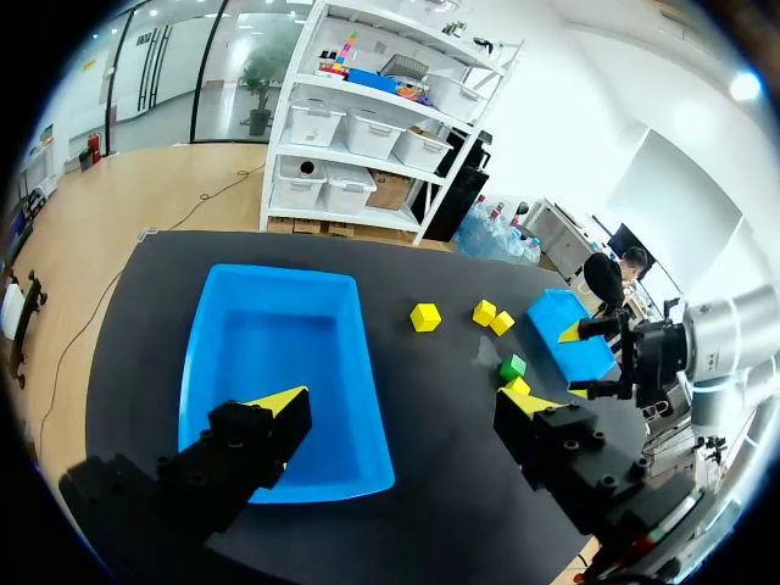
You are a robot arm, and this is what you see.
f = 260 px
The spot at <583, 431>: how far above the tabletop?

9.1 in

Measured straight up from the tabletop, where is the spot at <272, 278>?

2.6 in

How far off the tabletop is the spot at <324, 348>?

0.0 in

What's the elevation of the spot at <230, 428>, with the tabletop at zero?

7.5 in

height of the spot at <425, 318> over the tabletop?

1.1 in

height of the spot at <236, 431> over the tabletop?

7.5 in

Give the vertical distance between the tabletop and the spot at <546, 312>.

1.9 in

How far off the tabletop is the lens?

10.8 in

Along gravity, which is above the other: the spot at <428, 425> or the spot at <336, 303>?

the spot at <336, 303>

